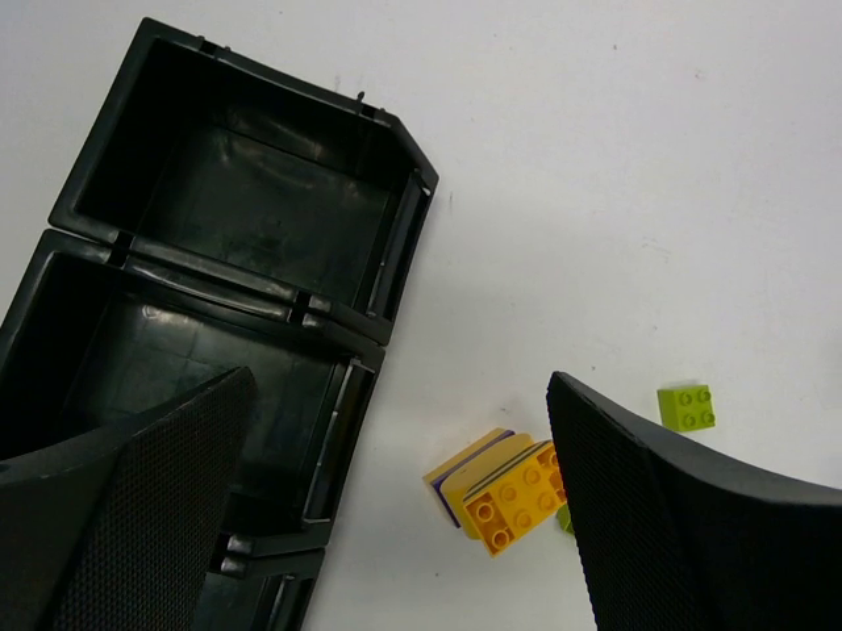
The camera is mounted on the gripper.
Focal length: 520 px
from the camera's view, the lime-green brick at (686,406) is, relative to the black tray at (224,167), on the right.
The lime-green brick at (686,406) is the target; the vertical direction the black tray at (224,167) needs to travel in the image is down.
